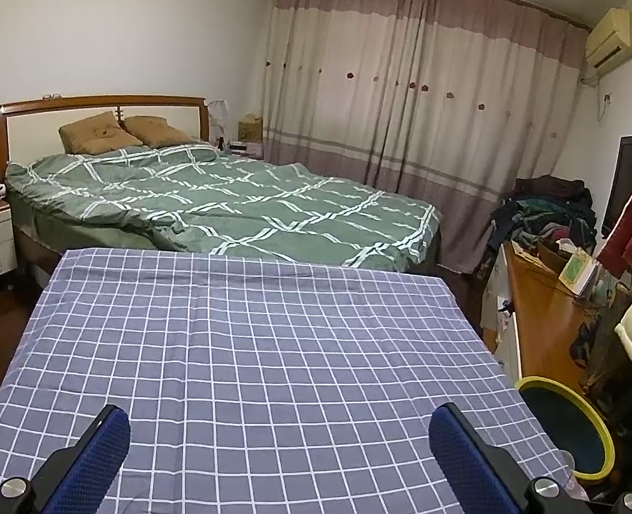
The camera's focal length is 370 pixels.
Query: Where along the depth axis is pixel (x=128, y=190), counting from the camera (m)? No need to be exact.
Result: 1.53 m
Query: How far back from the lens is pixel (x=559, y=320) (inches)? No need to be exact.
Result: 46 in
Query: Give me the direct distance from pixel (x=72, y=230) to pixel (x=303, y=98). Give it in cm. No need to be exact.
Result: 261 cm
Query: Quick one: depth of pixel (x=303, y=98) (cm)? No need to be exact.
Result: 327 cm
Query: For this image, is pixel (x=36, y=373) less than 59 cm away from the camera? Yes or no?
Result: Yes
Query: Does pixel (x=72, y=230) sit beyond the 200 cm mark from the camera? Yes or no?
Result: No
